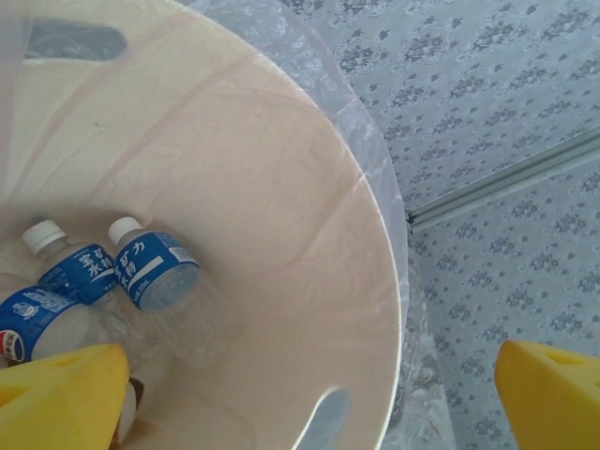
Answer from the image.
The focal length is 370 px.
If the white cap located at (x=47, y=232) were knocked straight sideways toward the farther of the photo's left and right edges, which edge would it head for, right or left? -> right
Mirror the photo across its vertical centre line. From the Pocari bottle located at (x=161, y=277), which way is the white cap located at (x=47, y=232) now, left or right? -> right
